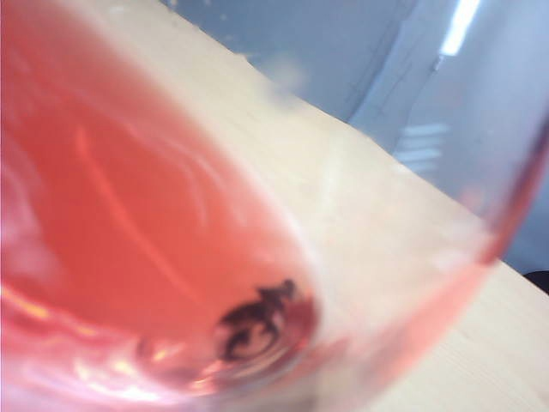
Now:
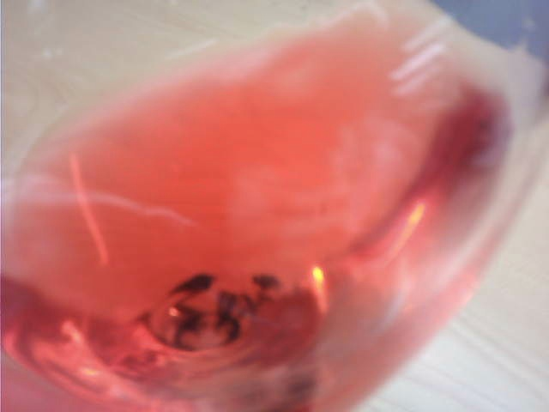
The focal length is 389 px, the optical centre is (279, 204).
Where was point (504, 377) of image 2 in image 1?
out of view
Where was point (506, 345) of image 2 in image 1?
out of view
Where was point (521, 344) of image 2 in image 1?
out of view
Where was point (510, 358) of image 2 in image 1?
out of view
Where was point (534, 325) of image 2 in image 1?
out of view
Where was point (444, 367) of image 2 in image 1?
out of view
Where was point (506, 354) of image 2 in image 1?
out of view
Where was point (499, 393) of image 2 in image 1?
out of view
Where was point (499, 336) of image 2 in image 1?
out of view
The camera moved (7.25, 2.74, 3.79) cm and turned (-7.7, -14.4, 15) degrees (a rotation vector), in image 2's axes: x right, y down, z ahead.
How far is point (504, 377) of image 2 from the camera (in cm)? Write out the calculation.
Match in image 1: out of view, so can't triangulate
Estimated depth ~ 22.5 cm
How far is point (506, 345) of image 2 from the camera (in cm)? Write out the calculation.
Match in image 1: out of view, so can't triangulate
Estimated depth ~ 23.9 cm
